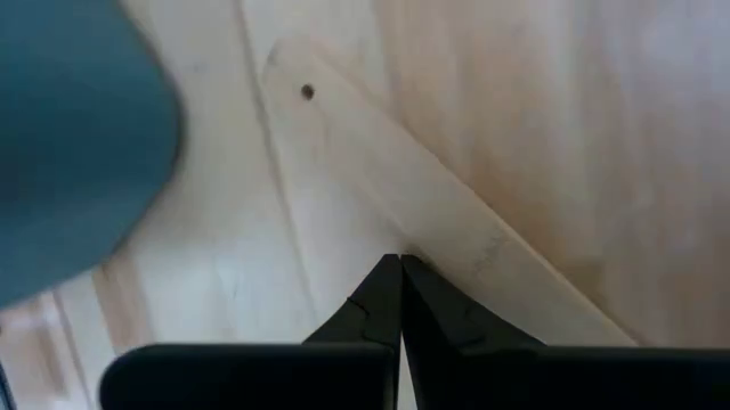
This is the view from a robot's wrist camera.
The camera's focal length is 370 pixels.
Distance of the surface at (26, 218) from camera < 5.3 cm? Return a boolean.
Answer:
false
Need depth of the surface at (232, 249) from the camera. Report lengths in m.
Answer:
Looks like 0.140 m.
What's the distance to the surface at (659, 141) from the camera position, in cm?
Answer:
It's about 7.9 cm away.
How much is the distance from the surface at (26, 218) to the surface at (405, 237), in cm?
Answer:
10.5 cm
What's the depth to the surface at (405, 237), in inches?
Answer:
4.3 in.
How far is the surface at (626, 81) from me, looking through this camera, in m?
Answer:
0.080 m or so.
